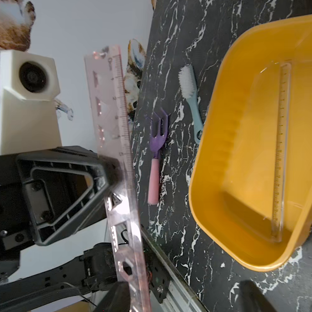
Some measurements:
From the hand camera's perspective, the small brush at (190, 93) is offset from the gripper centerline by 3 cm up.
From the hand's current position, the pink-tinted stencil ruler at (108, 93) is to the left.
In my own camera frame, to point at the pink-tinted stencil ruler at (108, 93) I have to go up.
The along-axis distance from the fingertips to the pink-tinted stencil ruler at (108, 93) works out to 8 cm.
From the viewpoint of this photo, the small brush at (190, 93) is 42 cm away.
